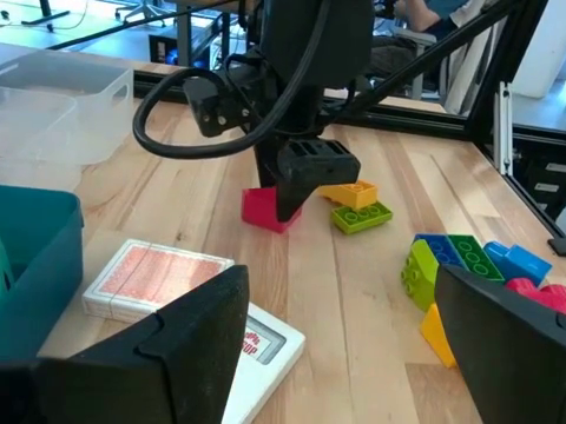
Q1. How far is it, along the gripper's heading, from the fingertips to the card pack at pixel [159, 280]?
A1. Estimated 0.154 metres.

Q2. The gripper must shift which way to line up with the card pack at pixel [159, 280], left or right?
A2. Left, I think.

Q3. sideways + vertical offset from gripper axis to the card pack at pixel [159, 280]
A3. Move 0.126 metres to the left and 0.088 metres down.

